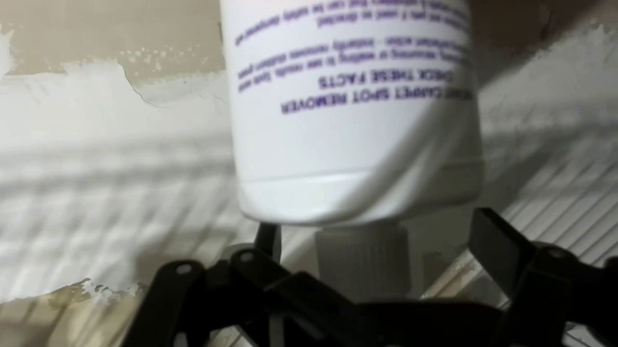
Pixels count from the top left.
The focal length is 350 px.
Which of the white spray bottle near (357,135) and the ribbed cap near (364,262) is at the greater distance from the camera? -> the ribbed cap
Please report the distance between the lens and the point at (247,114). -> ~9.8 cm
Please identify which of the point at (349,325) and the point at (544,119) is nearest the camera. -> the point at (349,325)
At what distance from the camera does the point at (35,325) appear? -> ~32.3 cm
